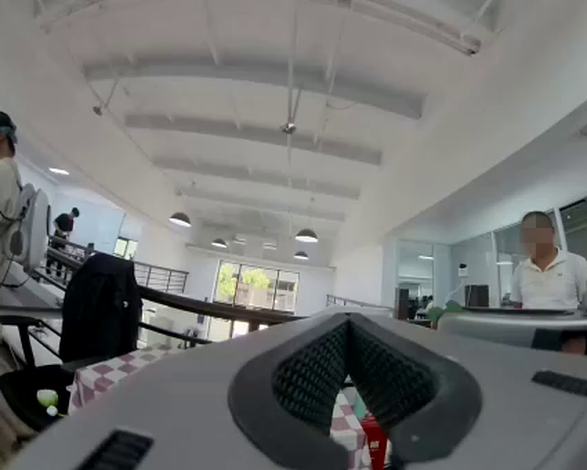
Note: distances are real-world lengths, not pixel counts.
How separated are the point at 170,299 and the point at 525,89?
2853 millimetres

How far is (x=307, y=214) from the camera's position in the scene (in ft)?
19.929

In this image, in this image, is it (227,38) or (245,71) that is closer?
(227,38)

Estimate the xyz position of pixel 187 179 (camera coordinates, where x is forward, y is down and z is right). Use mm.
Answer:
(5426, -1425, -2882)

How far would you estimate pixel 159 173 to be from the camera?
523.4 centimetres

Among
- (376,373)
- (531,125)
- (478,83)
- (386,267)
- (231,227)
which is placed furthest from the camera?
(231,227)

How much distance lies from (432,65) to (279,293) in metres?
6.398

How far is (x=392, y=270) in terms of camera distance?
3655 mm

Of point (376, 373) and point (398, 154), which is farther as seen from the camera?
point (398, 154)

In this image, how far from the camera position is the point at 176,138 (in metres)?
4.148

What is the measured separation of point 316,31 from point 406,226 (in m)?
2.876

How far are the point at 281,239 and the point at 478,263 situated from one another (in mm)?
5446

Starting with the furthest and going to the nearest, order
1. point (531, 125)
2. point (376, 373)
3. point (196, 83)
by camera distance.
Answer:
point (196, 83) → point (531, 125) → point (376, 373)

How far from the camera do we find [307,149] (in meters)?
3.652

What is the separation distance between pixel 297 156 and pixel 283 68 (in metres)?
1.864

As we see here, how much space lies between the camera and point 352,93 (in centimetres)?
225.5

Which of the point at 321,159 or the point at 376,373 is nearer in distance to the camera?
the point at 376,373

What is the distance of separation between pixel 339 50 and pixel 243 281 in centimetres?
620.3

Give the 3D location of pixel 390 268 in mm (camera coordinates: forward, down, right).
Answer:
(3669, 682, 1810)

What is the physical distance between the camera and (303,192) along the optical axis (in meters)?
5.172

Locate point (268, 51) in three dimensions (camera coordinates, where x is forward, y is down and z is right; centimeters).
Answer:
(207.9, -221.7, -43.2)

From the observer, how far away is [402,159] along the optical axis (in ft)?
9.352

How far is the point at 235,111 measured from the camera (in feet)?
10.601
